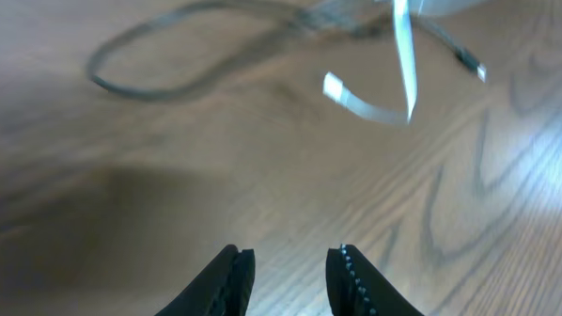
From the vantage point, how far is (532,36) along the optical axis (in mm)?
438

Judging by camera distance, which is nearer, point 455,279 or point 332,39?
point 455,279

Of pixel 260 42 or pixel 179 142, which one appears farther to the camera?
pixel 260 42

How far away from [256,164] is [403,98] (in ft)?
0.60

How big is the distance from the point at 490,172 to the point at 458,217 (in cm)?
7.5

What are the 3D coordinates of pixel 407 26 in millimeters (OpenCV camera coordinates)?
(160, -166, 377)

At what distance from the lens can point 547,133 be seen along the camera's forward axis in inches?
14.23

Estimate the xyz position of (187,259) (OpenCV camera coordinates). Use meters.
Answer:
(-0.066, 0.071, 0.218)

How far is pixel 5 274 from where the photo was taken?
19.2 cm

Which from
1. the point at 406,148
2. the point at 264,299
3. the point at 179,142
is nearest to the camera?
the point at 264,299

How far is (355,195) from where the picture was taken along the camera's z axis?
268 mm

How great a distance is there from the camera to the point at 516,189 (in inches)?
12.37

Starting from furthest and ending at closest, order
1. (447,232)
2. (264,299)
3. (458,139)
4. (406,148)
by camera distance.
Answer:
1. (458,139)
2. (406,148)
3. (447,232)
4. (264,299)

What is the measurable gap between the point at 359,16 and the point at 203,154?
0.842 feet

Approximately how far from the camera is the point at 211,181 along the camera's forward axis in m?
0.24

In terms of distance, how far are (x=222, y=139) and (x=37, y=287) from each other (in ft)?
0.51

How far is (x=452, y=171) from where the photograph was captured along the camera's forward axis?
303 mm

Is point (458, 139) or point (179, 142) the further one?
point (458, 139)

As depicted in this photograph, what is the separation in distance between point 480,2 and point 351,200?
40.0cm

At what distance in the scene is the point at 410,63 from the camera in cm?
35.2

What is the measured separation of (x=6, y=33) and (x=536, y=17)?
670 millimetres

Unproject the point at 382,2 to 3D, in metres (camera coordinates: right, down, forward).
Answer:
(0.130, -0.200, 0.384)

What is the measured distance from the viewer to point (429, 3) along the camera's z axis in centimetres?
40.8
